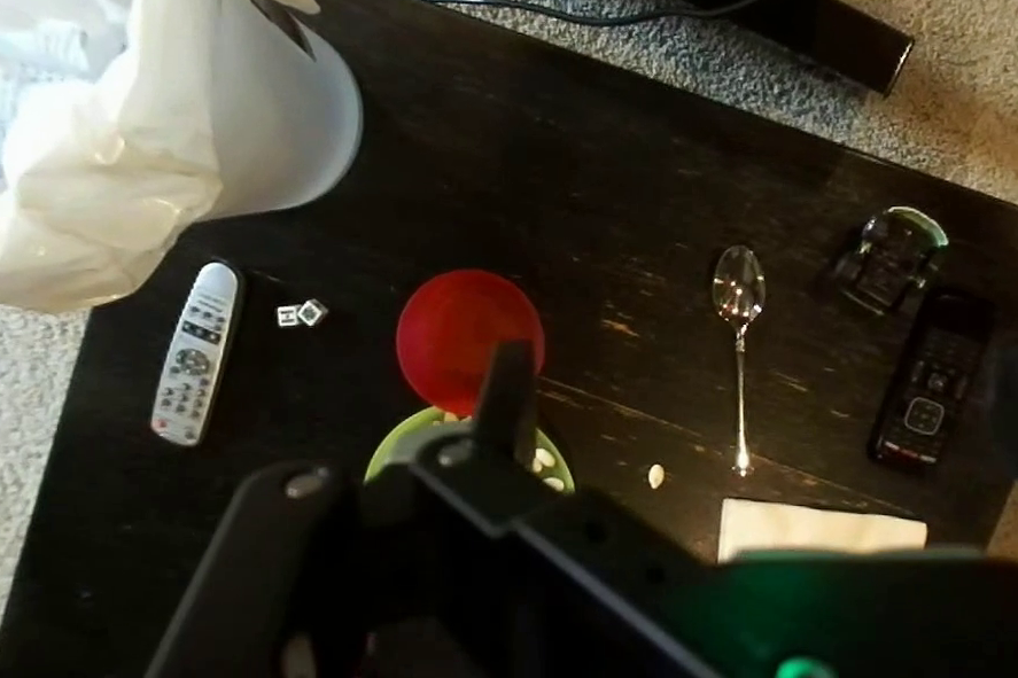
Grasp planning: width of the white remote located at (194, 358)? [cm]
5.1 cm

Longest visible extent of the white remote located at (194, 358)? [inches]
6.7 in

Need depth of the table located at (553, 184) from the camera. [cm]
70.6 cm

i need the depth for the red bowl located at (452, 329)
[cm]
71.4 cm

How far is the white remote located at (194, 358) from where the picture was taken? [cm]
74.2 cm

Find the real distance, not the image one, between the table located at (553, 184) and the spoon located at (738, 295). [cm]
18.0 cm

